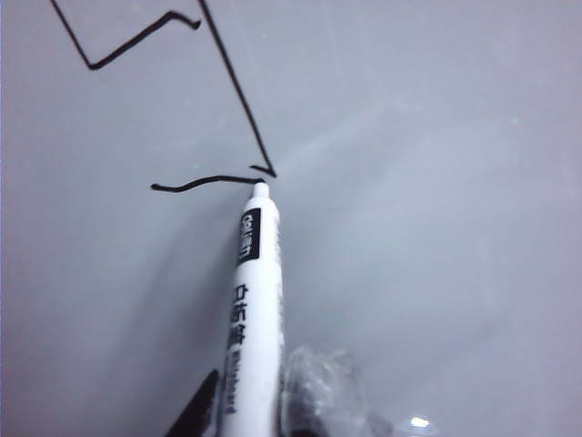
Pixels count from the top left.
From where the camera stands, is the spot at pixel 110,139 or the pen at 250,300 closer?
the pen at 250,300
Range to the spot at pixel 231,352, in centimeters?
9.7 centimeters
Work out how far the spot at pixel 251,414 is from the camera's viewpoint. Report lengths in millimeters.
82 millimeters
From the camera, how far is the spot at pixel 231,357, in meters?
0.096 meters
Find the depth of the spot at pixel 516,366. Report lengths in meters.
0.192 meters
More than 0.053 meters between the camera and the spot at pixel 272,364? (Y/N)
Y
